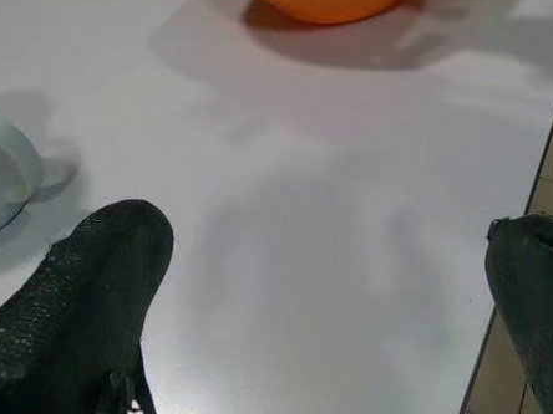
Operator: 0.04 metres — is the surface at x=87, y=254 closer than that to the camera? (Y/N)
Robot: N
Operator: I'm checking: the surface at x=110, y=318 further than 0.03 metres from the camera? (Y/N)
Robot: Y
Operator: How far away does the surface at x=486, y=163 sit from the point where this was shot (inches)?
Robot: 9.3 inches
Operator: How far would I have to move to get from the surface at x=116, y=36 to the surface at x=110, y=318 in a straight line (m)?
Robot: 0.343 metres
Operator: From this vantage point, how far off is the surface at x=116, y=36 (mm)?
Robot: 370 millimetres
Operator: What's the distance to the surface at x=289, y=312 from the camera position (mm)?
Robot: 205 millimetres
